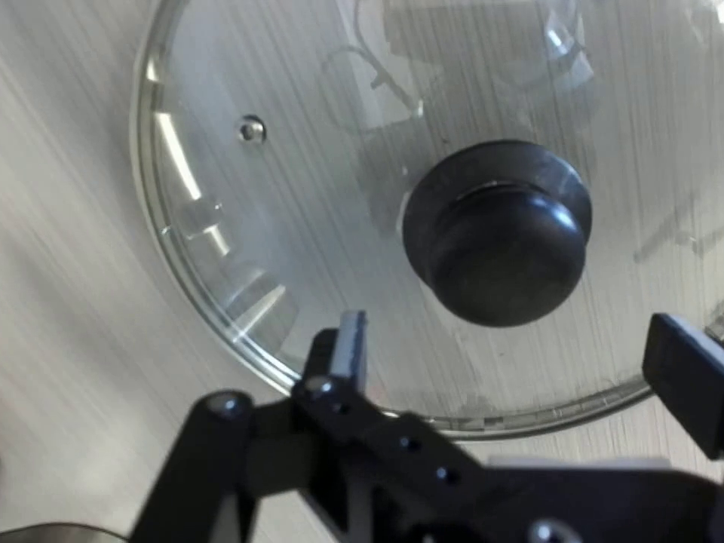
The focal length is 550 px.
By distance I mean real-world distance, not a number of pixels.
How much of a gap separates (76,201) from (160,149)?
4.2cm

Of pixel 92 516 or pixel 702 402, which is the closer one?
pixel 702 402

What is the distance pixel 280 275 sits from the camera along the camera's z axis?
22.3cm

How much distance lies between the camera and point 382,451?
0.297 ft

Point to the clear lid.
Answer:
(340, 241)

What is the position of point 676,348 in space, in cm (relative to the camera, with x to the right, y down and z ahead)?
(8.4, 2.1, 14.2)

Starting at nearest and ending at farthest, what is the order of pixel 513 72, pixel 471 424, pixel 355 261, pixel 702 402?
pixel 702 402
pixel 513 72
pixel 355 261
pixel 471 424

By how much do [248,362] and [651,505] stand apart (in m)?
0.187

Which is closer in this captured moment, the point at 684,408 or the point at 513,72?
the point at 684,408

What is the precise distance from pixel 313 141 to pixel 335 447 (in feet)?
0.396

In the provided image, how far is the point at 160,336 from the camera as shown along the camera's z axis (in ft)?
0.822

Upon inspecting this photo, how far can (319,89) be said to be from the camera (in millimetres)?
184

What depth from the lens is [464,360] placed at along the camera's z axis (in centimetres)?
23.8

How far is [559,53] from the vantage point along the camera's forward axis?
0.559 feet

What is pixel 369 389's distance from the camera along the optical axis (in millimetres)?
251

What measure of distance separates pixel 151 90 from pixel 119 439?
0.592ft

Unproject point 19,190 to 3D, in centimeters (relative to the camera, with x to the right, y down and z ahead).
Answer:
(-12.8, -3.0, 21.8)

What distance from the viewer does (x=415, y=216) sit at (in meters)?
0.183
